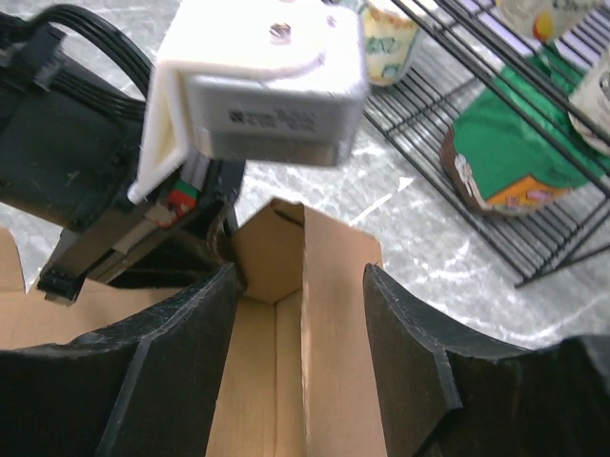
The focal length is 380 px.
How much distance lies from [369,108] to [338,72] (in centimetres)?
38.1

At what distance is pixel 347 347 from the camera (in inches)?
5.81

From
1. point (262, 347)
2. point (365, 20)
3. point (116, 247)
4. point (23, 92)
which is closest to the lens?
point (23, 92)

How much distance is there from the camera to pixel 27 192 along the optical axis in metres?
0.121

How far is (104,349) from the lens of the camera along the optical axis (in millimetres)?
63

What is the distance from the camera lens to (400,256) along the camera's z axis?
0.370 meters

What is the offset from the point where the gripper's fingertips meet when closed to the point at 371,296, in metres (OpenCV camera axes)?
(0.026, 0.006, -0.019)

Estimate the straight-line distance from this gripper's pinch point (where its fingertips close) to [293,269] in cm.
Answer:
5.9

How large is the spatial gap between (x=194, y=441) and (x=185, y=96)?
8.8cm

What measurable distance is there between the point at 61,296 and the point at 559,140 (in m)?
0.335

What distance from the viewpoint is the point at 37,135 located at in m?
0.115

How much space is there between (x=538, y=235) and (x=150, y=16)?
515 mm

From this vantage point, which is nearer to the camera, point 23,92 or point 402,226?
point 23,92

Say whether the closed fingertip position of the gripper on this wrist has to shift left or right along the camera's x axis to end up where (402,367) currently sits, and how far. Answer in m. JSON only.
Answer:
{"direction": "right", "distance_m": 0.026}

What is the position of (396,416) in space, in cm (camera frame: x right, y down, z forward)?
(2.1, 4.7, 9.2)

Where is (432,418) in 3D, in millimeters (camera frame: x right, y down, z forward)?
(21, 33, 64)

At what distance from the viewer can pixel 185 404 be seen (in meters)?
0.092

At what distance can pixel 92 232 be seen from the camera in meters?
0.124

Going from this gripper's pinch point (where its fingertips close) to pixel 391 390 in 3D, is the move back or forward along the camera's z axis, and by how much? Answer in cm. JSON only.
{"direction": "back", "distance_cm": 5.2}

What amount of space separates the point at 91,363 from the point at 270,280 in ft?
0.551

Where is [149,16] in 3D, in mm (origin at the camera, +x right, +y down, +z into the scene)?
(-200, -258, 455)

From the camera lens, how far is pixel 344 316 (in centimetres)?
15.3

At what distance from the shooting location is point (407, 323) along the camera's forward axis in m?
0.087

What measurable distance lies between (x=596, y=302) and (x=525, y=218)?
0.108m

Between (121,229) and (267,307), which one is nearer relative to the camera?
(121,229)

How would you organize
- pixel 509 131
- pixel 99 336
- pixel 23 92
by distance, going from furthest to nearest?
1. pixel 509 131
2. pixel 23 92
3. pixel 99 336
